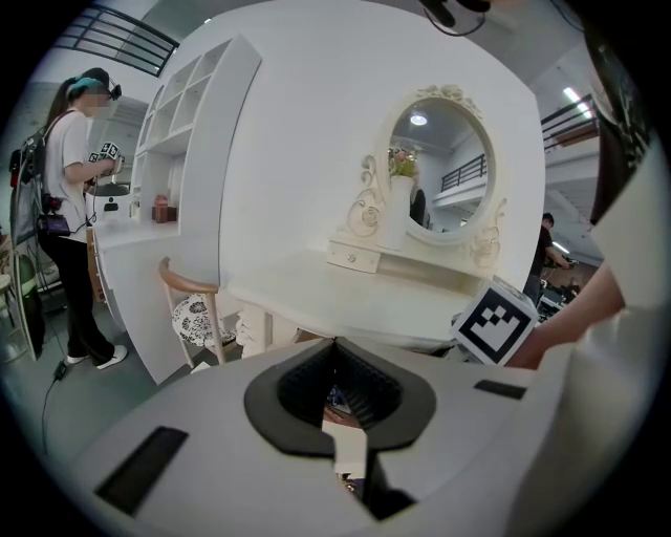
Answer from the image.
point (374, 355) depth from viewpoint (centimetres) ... 8.4
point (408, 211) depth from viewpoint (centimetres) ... 47.9
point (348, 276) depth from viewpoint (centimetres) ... 45.5
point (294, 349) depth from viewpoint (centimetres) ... 9.2
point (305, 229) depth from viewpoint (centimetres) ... 67.3
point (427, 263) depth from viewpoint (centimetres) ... 55.7
